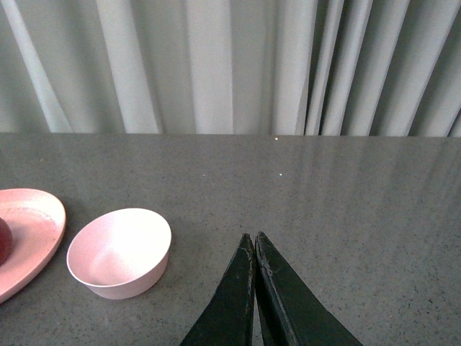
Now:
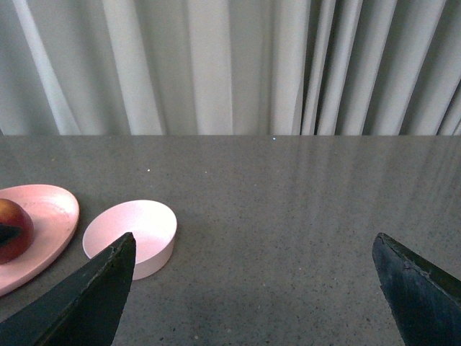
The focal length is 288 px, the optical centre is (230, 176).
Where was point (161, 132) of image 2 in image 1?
[157, 131]
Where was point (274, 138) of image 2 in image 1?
[276, 138]
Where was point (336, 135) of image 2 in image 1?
[342, 135]
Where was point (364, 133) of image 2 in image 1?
[372, 134]
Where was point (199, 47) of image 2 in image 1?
[197, 41]
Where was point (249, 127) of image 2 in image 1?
[250, 126]
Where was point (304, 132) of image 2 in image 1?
[308, 132]
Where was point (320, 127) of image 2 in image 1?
[325, 126]
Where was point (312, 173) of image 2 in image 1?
[317, 177]
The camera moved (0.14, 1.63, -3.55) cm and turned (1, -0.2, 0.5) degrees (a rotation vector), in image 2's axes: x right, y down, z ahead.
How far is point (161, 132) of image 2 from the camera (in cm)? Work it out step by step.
Match in image 1: (157, 131)
Lens distortion: small
Without the rotation = (157, 131) rotated by (-1, 0.2, -0.5) degrees = (158, 137)
Disparity in y = 137 - 132 = 5 px, too small to triangulate
Depth by eye ≈ 74.5 cm
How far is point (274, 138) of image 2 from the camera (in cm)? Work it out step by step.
Match in image 1: (276, 138)
Lens distortion: small
Without the rotation = (276, 138) rotated by (-1, 0.2, -0.5) degrees = (277, 143)
Disparity in y = 143 - 138 = 5 px, too small to triangulate
Depth by eye ≈ 73.3 cm
